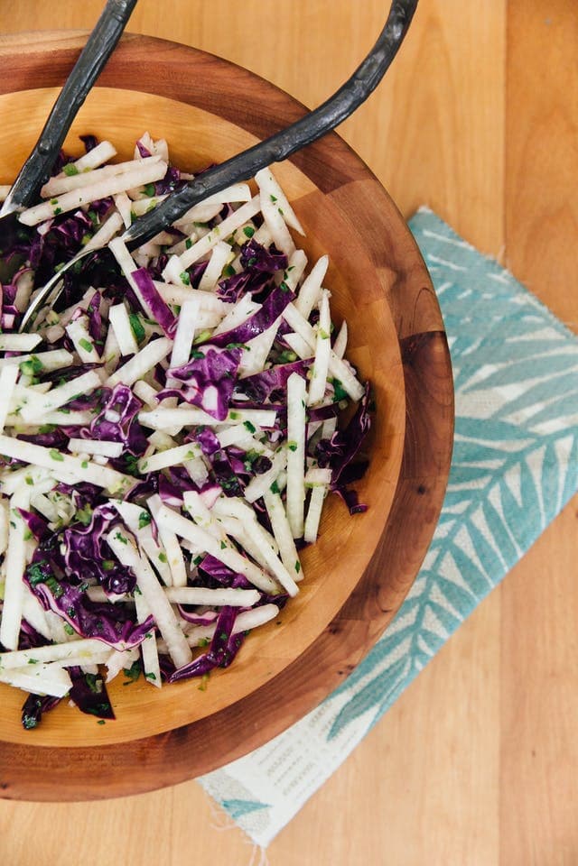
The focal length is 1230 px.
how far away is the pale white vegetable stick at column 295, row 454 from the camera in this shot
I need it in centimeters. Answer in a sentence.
The pale white vegetable stick at column 295, row 454 sits about 47 centimetres away.

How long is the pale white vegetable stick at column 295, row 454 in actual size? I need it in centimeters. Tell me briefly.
Maybe 6 centimetres.

